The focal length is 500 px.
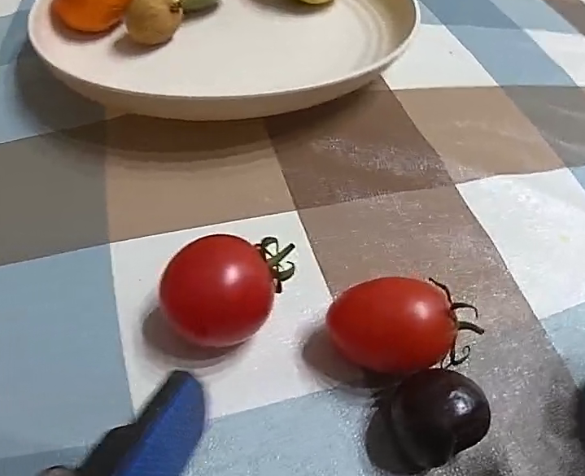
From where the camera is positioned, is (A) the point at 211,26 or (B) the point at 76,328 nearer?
(B) the point at 76,328

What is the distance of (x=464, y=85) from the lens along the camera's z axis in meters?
0.237

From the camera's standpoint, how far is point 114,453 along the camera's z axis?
81 mm

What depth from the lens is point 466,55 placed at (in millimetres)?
257

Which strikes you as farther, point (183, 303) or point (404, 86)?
point (404, 86)

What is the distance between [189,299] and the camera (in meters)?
0.124

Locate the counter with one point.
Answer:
(566,233)

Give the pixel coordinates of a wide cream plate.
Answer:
[322, 70]

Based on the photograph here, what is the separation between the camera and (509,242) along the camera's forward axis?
0.571 ft

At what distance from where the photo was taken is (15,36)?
0.777 feet

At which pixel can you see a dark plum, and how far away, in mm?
(440, 417), 111 mm

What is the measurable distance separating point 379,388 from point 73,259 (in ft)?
0.344

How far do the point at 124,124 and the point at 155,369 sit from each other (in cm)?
10.7

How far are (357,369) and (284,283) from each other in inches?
1.39

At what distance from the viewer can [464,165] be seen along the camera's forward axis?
19.8 cm

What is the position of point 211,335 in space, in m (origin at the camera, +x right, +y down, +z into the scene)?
(-0.021, 0.025, 0.126)

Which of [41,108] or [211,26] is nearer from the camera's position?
[41,108]

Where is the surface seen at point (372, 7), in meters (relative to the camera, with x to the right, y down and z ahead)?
(0.041, -0.131, 0.261)

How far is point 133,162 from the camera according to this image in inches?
7.20

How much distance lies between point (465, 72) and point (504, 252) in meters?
0.121
